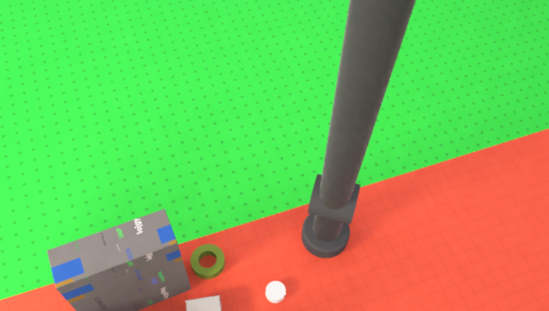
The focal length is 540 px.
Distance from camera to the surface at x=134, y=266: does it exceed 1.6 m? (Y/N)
N.
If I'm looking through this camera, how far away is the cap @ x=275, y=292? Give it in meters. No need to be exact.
Approx. 0.92 m.
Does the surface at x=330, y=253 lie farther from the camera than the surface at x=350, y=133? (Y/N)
Y.
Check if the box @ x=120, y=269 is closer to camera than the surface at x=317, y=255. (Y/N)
Y.
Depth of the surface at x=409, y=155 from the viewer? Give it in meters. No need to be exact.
Approx. 1.87 m.
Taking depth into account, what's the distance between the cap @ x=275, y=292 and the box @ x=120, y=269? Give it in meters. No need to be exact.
Approx. 0.28 m.
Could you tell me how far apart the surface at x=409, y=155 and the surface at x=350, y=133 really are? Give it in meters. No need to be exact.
Approx. 1.33 m.
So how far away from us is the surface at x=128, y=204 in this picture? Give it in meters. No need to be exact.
Approx. 1.74 m.
